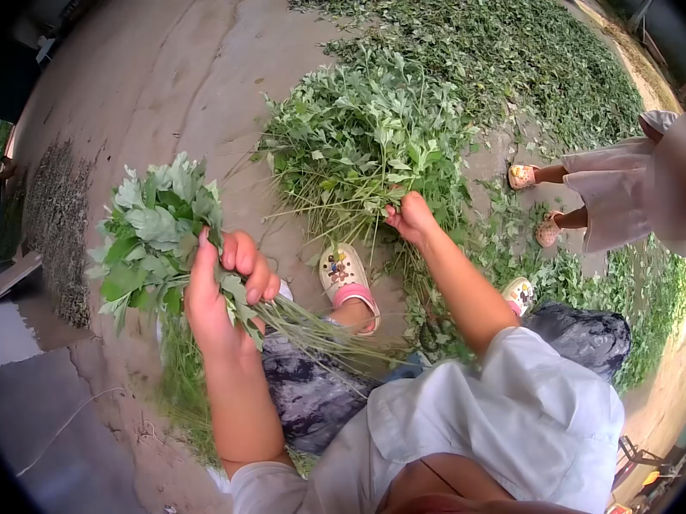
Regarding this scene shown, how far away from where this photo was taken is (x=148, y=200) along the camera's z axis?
0.480 ft

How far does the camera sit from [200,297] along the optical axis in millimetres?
163

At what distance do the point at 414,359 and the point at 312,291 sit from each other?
1.144ft

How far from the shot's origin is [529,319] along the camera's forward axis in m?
0.480

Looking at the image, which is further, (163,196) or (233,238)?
(233,238)

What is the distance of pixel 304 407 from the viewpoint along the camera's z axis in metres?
0.304

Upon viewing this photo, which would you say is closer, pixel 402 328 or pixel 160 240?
pixel 160 240

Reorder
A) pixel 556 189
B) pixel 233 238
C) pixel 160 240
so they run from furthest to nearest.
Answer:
pixel 556 189
pixel 233 238
pixel 160 240

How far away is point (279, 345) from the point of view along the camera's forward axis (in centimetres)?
35.6

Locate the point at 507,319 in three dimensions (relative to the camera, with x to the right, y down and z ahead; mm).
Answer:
(235, 91, 316)

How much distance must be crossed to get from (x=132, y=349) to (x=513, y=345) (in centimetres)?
119.9

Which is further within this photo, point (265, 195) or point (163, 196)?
point (265, 195)

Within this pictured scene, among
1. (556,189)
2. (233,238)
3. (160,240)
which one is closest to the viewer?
(160,240)

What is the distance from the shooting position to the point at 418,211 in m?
0.406

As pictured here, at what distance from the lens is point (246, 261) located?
182 millimetres

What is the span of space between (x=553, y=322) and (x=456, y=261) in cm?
27.6

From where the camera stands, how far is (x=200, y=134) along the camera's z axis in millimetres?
750

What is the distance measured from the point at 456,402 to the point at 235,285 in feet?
0.765

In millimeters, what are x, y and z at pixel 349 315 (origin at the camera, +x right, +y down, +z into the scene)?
(14, 140, 623)

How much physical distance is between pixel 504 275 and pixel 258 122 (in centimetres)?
89.9

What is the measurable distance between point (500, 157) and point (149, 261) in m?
0.896

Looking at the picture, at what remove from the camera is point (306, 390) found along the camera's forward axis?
0.318 m

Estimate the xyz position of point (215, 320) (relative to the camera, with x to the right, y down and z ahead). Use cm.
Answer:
(-9.0, 4.5, 16.7)
